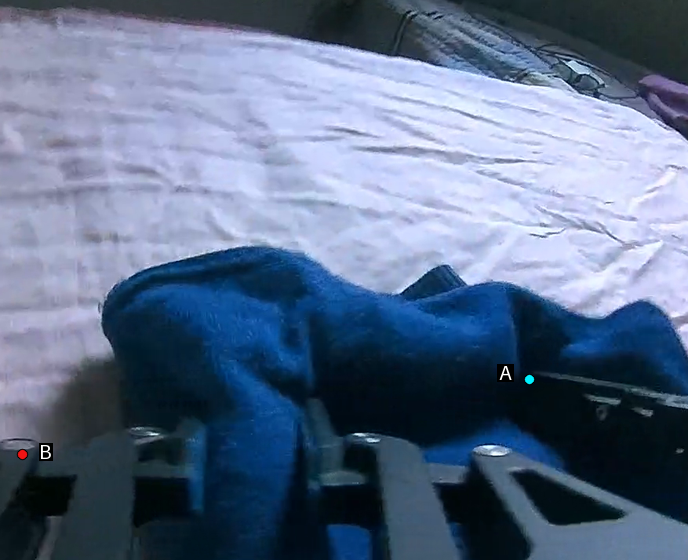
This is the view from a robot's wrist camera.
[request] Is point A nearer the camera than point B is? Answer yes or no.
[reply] No.
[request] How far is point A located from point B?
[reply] 154 millimeters.
